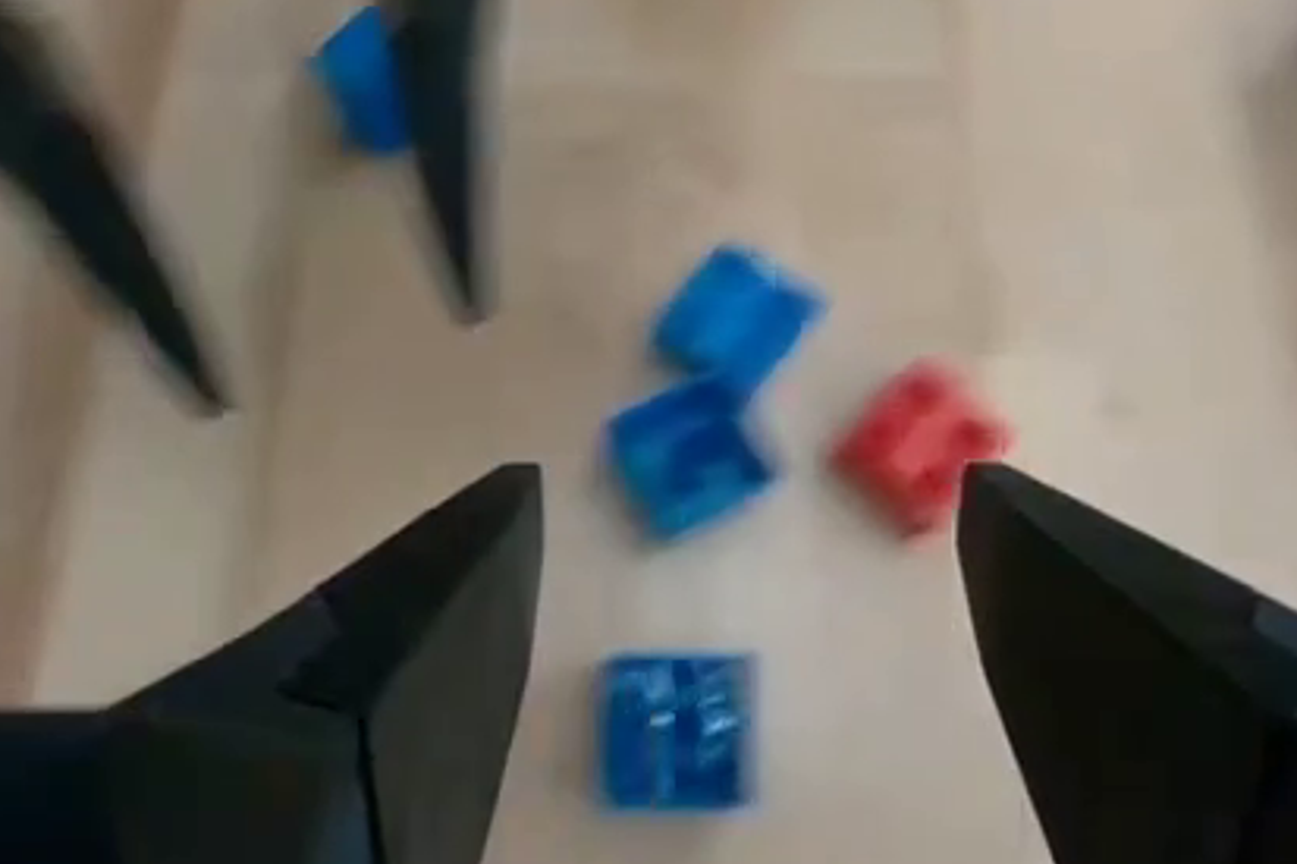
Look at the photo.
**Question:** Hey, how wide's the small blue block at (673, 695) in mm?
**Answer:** 32

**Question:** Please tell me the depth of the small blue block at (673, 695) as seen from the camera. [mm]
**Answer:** 223

